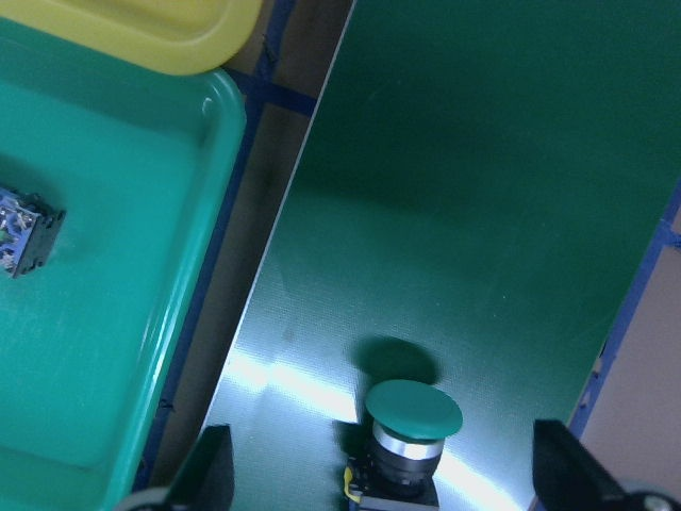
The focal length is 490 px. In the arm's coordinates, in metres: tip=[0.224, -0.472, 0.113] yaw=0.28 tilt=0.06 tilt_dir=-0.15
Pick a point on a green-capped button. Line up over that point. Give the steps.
Green-capped button: at (412, 409)
Going straight down, the gripper lands at: (365, 380)
Offset right in the image ≈ 0.017 m
Offset up in the image ≈ -0.008 m
Image right, in the arm's axes = (cos(yaw), sin(yaw)) = (cos(0.28), sin(0.28)) = (0.961, 0.276)
Image up, in the arm's axes = (-sin(yaw), cos(yaw)) = (-0.276, 0.961)
Move = offset right × image right + offset up × image up = 0.017 × (0.961, 0.276) + (-0.008) × (-0.276, 0.961) = (0.019, -0.003) m
Goal = tip + move = (0.224, -0.472) + (0.019, -0.003) = (0.243, -0.475) m
Distance to move = √(0.019² + (-0.003)²) = 0.019 m
Lined up to begin with (within 0.02 m)? 0.019 < 0.02, so yes
